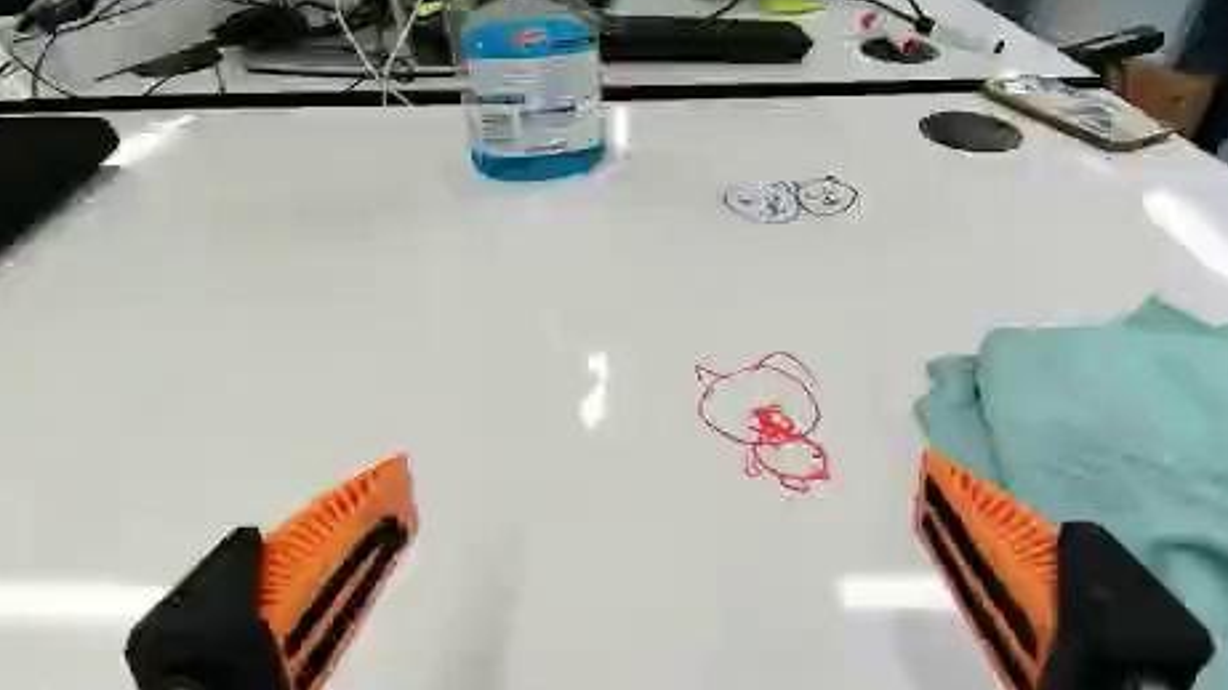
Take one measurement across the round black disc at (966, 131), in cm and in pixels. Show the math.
Physical span ~ 9.1 cm
Endpoints: (920, 131), (1018, 131)
Apparent span = 1018 - 920 = 98 px
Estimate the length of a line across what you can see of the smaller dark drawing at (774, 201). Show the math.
Physical span ~ 10.4 cm
Endpoints: (729, 207), (856, 192)
Apparent span = sqrt((856 - 729)**2 + (207 - 192)**2) = 128 px
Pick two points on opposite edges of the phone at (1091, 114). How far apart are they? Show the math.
Physical span ~ 16.7 cm
Endpoints: (1000, 75), (1159, 143)
Apparent span = sqrt((1159 - 1000)**2 + (143 - 75)**2) = 173 px
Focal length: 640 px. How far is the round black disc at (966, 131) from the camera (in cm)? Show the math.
Distance from the camera = focal length * physical span / apparent span = 640 * 9.1 / 98 = 59.4 cm
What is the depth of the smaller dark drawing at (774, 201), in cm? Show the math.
Distance from the camera = focal length * physical span / apparent span = 640 * 10.4 / 128 = 52.0 cm
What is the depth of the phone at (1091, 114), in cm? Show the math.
Distance from the camera = focal length * physical span / apparent span = 640 * 16.7 / 173 = 61.8 cm
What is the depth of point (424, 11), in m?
0.66
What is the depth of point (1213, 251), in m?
0.43
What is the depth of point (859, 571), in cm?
25.3
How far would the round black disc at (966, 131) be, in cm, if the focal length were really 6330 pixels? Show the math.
Distance from the camera = focal length * physical span / apparent span = 6330 * 9.1 / 98 = 587.8 cm
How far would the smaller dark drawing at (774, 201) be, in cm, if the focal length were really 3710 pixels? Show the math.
Distance from the camera = focal length * physical span / apparent span = 3710 * 10.4 / 128 = 301.4 cm
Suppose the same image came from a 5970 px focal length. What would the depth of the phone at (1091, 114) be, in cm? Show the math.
Distance from the camera = focal length * physical span / apparent span = 5970 * 16.7 / 173 = 576.3 cm
